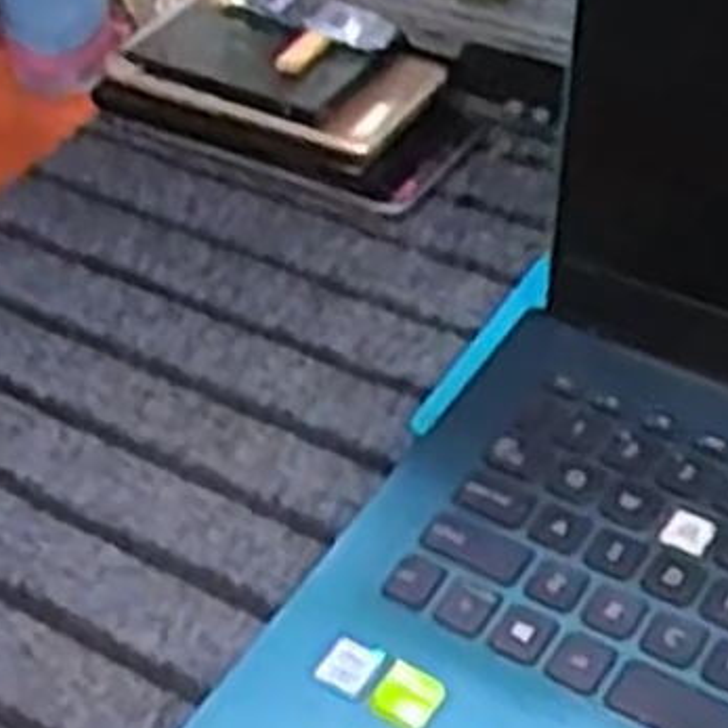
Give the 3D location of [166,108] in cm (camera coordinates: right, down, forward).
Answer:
(-8.4, -10.9, 70.5)

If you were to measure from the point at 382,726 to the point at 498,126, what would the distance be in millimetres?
303

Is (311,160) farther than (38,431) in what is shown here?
Yes

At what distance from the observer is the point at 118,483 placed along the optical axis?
0.57 m

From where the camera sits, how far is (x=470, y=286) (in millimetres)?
632

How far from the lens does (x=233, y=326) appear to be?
628 mm

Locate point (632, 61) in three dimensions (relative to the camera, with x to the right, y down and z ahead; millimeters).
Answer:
(90, -101, 555)

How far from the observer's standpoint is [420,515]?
523 mm

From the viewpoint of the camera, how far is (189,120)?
0.70 metres

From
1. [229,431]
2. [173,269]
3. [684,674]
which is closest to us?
[684,674]

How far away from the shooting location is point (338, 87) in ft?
2.24

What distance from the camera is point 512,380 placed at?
563 mm

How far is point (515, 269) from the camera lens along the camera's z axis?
0.64 metres

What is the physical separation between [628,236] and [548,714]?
7.45 inches

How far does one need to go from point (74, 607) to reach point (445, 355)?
16.0 cm

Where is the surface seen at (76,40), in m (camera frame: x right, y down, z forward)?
(-0.130, -0.146, 0.743)

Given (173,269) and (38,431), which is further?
(173,269)

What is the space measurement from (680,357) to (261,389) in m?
0.15

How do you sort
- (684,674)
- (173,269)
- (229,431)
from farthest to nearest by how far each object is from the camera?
(173,269) > (229,431) > (684,674)

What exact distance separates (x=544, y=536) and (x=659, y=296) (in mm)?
106

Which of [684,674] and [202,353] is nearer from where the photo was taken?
[684,674]

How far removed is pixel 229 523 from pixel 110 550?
0.04 m

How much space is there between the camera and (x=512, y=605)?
1.633 feet
